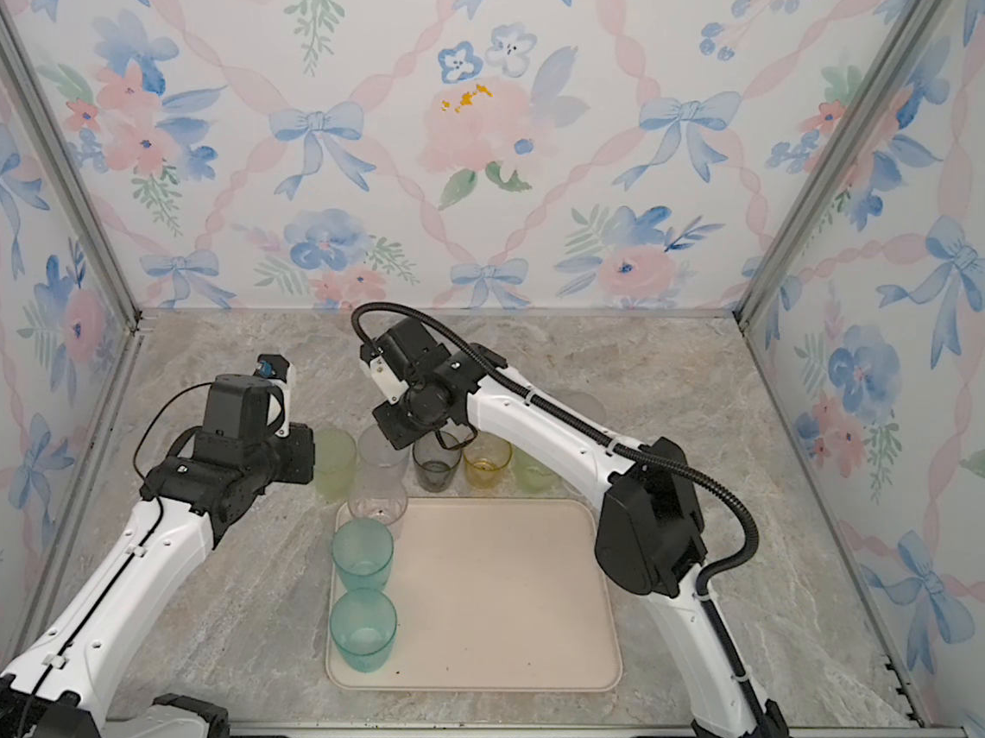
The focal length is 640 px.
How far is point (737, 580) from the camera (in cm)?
91.2
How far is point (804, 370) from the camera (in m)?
1.12
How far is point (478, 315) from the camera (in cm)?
125.7
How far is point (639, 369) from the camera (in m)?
1.17
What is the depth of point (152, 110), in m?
0.97
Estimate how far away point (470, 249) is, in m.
1.19
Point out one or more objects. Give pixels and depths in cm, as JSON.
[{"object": "clear textured tumbler", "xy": [382, 497], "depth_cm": 95.6}, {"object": "beige plastic tray", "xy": [514, 597], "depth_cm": 89.0}]
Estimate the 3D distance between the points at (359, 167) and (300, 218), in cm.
14.5
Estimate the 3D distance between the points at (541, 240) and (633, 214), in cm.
16.1
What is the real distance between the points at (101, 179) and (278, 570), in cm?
69.7
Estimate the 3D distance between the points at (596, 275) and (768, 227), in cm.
29.9
